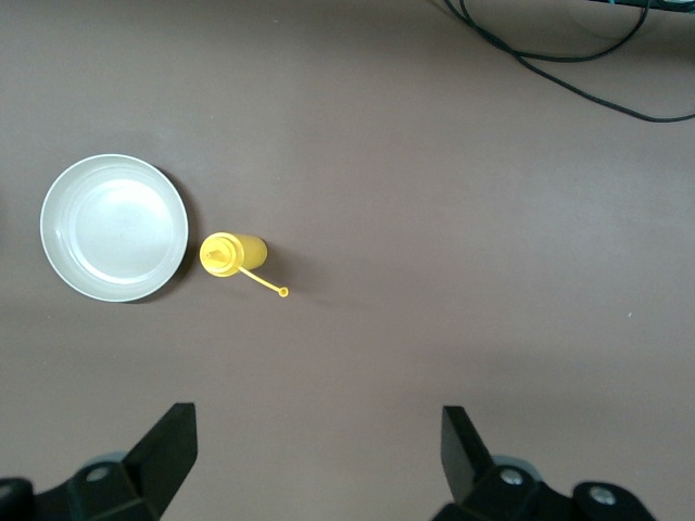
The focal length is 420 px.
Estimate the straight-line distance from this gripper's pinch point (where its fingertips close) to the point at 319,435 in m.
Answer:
0.480

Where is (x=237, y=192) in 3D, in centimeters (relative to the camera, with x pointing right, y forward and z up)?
(-15.7, 58.4, 9.7)

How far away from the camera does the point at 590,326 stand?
1.959 ft

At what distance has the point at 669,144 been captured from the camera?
585 mm

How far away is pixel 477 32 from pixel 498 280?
13.61 inches

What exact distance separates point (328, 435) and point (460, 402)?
196 mm

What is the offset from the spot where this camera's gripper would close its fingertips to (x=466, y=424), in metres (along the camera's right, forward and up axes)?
(0.047, -0.033, 0.009)

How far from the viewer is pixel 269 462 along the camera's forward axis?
1.988ft

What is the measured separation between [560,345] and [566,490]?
0.704 feet

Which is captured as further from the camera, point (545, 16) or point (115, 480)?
point (545, 16)

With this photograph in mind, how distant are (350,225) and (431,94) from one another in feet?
0.697

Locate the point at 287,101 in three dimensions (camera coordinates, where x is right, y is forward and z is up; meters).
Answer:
(-0.087, 0.578, 0.222)

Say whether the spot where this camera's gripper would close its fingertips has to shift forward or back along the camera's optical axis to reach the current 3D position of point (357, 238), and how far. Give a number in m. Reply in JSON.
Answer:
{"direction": "forward", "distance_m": 0.423}

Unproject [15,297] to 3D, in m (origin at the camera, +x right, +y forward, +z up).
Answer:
(-0.476, 0.592, -0.051)

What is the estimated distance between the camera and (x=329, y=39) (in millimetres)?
575

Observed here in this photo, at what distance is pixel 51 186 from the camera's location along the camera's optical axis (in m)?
0.584

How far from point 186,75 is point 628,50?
0.614 metres

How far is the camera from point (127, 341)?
59.5cm

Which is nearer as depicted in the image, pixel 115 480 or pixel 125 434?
pixel 115 480

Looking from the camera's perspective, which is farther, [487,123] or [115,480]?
[487,123]

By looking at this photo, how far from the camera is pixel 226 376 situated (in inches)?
23.56

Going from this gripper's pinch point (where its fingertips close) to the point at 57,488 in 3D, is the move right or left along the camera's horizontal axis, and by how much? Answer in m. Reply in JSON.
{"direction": "left", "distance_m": 0.065}

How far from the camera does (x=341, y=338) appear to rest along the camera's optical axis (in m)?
0.595

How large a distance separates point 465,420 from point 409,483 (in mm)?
549

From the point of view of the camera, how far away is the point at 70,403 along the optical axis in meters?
0.600
